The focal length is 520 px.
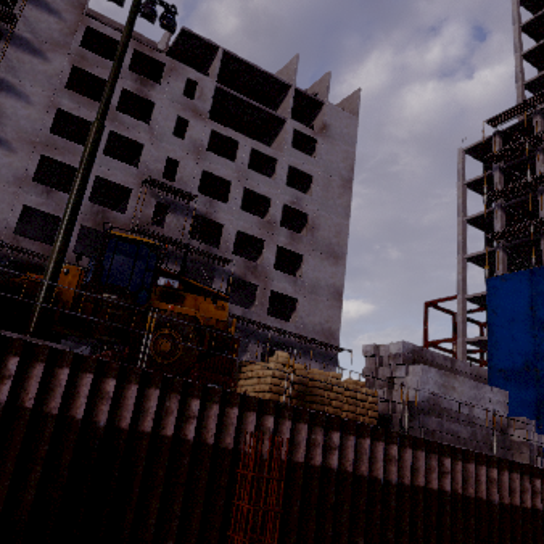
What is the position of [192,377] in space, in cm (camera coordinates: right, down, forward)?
(-456, 580, 2848)

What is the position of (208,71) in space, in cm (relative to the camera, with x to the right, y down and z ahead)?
(-607, -1855, 4639)

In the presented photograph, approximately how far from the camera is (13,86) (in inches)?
1339

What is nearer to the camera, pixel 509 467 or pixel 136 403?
pixel 136 403

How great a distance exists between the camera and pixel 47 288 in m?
10.9

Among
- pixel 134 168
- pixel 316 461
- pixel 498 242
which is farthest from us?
pixel 498 242

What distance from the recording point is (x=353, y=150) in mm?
51740

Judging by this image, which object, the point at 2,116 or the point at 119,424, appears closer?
the point at 119,424

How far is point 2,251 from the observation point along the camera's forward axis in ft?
103

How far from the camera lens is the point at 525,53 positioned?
57.5m

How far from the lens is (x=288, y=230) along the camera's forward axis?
148ft

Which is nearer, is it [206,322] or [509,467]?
[206,322]

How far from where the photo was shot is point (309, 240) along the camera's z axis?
151 feet

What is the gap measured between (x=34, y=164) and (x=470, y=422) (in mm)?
30579

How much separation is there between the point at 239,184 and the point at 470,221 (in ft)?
78.0

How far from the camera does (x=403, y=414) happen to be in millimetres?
16871

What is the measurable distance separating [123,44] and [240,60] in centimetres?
3589

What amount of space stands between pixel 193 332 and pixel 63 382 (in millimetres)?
4527

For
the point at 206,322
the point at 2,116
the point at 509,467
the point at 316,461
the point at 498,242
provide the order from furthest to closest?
the point at 498,242 > the point at 2,116 > the point at 509,467 > the point at 206,322 > the point at 316,461

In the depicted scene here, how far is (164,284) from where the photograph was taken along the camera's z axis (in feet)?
50.2

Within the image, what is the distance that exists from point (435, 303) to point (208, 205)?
25.0 meters

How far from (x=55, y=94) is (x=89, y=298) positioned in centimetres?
2755

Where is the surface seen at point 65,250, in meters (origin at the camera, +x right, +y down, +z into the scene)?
(-4.76, -0.50, 11.29)
